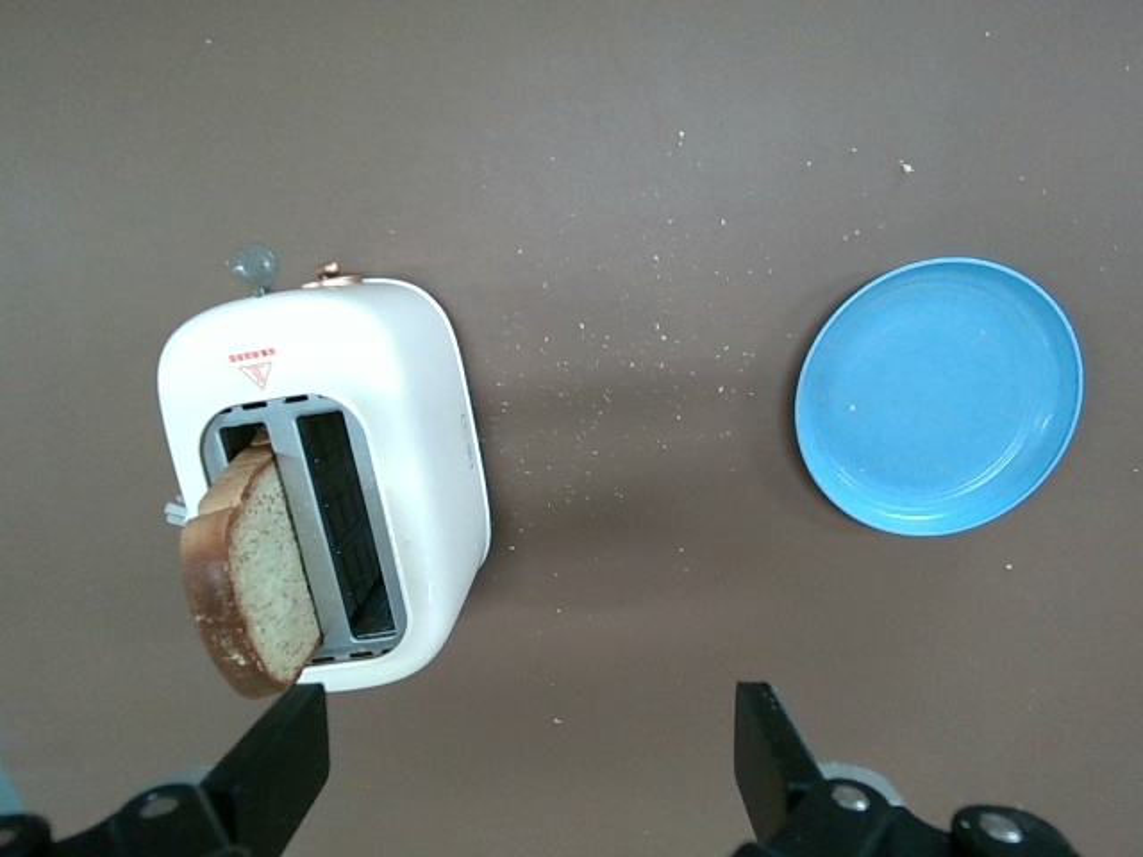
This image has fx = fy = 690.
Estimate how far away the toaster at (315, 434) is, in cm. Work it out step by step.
True size ≈ 21.7 cm
Edges: (290, 291), (360, 689)
Size in the image = √((360 − 290)² + (689 − 291)²) = 404 px
Distance from the camera = focal length × true size ÷ size in the image = 690 × 21.7 ÷ 404 = 37.1 cm
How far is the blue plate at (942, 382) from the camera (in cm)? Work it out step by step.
True size ≈ 19.6 cm
Edges: (834, 501), (1043, 292)
Size in the image = √((1043 − 834)² + (501 − 292)²) = 296 px
Distance from the camera = focal length × true size ÷ size in the image = 690 × 19.6 ÷ 296 = 45.7 cm
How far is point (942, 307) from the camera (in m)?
0.478
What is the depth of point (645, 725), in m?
0.571
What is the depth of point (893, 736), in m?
0.570
